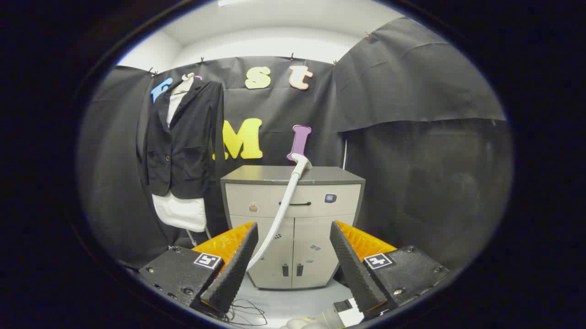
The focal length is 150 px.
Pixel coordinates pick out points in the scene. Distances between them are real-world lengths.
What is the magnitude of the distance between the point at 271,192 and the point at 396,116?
570mm

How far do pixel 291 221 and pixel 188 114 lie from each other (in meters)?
0.674

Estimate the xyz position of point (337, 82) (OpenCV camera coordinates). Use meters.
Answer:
(0.293, -0.707, 0.869)

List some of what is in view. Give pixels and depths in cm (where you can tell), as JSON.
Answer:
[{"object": "garment steamer", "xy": [300, 162], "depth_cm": 59.0}, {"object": "light floor", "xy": [293, 301]}, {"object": "dark jacket", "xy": [183, 141], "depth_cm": 47.5}, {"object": "grey cabinet", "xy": [293, 228], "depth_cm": 52.2}]

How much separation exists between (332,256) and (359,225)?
31.2cm

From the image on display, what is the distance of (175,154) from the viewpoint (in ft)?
1.478

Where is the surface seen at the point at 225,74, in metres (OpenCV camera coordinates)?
(-0.574, -0.853, 0.846)

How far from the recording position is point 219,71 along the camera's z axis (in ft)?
2.716

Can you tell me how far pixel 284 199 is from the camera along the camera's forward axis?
17.01 inches

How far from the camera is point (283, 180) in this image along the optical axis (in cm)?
47.7

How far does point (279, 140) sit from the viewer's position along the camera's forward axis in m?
1.015

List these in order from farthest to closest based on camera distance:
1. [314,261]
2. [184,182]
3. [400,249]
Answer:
[314,261] > [184,182] > [400,249]

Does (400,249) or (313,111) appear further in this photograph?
(313,111)

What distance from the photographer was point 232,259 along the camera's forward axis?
0.075 metres

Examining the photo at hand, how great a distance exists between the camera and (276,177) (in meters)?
0.510

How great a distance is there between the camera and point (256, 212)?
0.490 metres

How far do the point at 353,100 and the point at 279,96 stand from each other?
53.5 centimetres

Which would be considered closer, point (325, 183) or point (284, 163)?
point (325, 183)
